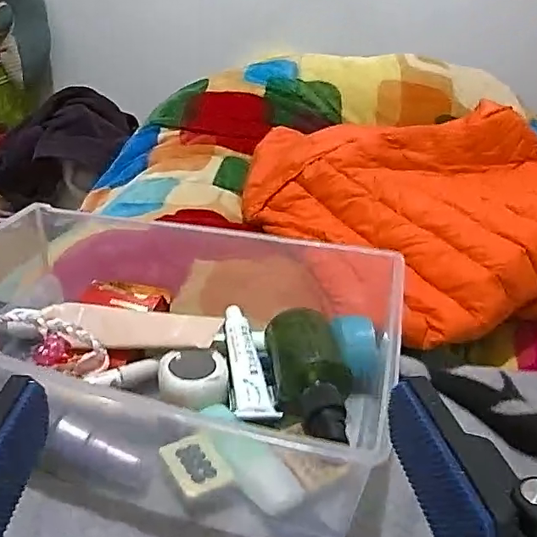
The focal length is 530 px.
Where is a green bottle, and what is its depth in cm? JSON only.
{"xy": [311, 377], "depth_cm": 25.8}
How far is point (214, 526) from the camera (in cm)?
20.9
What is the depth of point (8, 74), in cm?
174.8
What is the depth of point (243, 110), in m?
0.882
